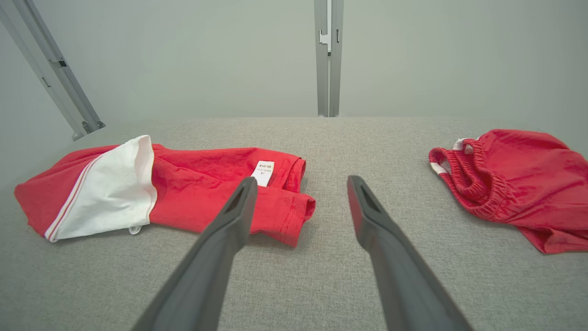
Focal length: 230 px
Out of the point at (50, 28) and the point at (115, 305), which one is the farther away?
A: the point at (50, 28) B: the point at (115, 305)
A
When you look at this photo, can you tell me which of the two, the point at (53, 67) or the point at (61, 304), is positioned farther away from the camera that took it?
A: the point at (53, 67) B: the point at (61, 304)
A
Say the depth of the point at (97, 198).
A: 18.4cm B: 26.7cm C: 38.7cm
B
Distance of the point at (315, 61) from the lens?
A: 17.4cm B: 8.5cm C: 71.9cm D: 35.3cm
C
